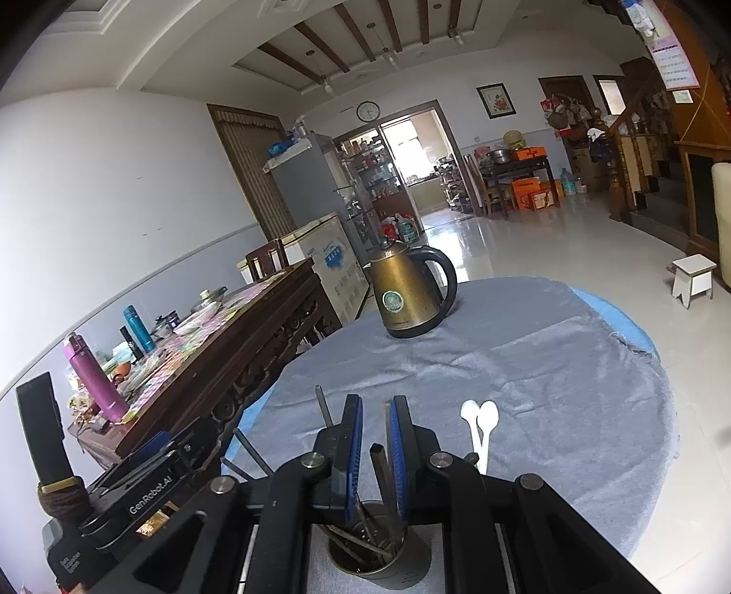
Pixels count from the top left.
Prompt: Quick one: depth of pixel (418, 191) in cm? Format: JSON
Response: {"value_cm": 475}

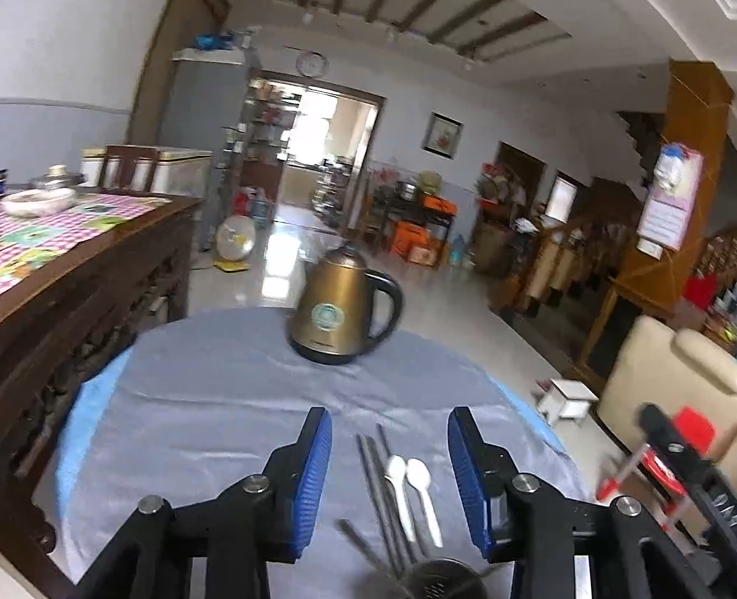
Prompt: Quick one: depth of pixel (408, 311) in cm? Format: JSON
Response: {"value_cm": 286}

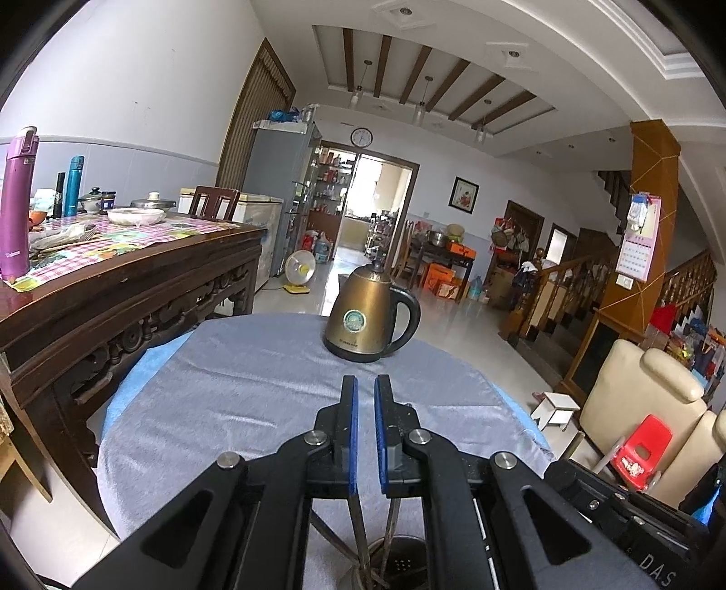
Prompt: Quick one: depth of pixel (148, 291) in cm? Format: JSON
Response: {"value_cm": 40}

